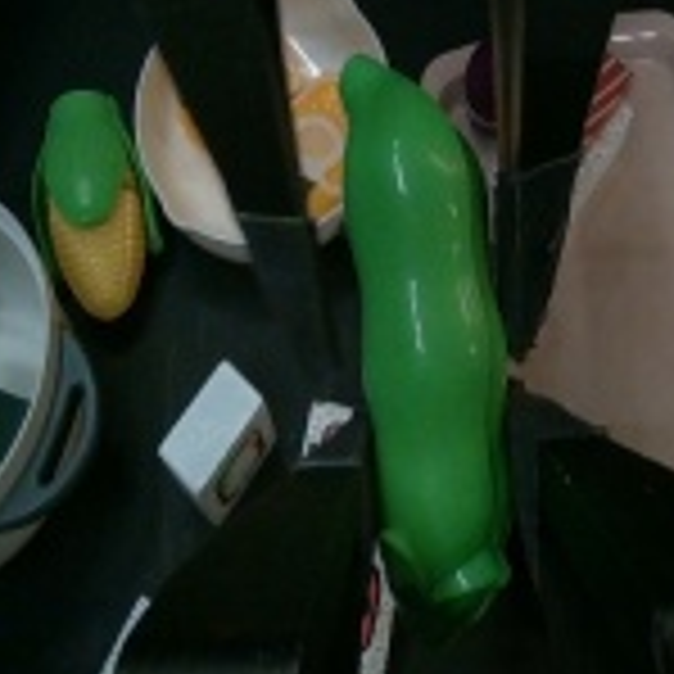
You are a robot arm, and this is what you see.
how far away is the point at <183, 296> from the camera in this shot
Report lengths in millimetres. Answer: 366 mm.
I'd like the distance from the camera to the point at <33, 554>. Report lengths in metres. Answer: 0.330 m.
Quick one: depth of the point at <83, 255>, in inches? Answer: 13.9 in.
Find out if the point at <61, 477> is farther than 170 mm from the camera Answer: Yes.
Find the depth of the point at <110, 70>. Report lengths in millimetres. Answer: 435 mm.
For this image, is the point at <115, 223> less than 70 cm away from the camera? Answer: Yes.
